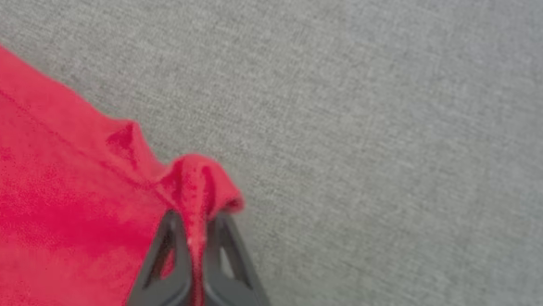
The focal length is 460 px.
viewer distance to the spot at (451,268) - 16.8 centimetres
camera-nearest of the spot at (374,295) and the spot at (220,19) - the spot at (374,295)
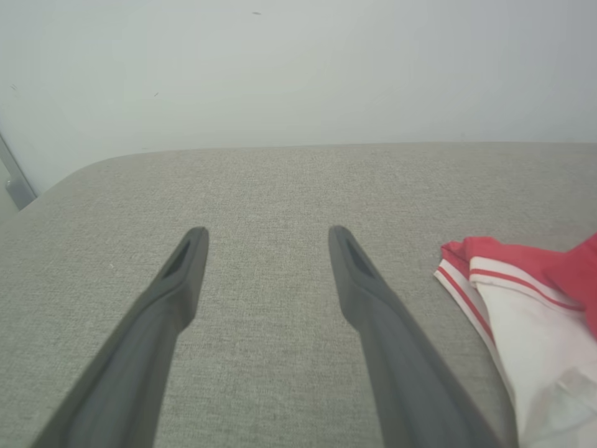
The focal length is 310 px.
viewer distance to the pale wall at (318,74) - 52.6 centimetres
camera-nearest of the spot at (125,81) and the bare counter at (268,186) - the bare counter at (268,186)
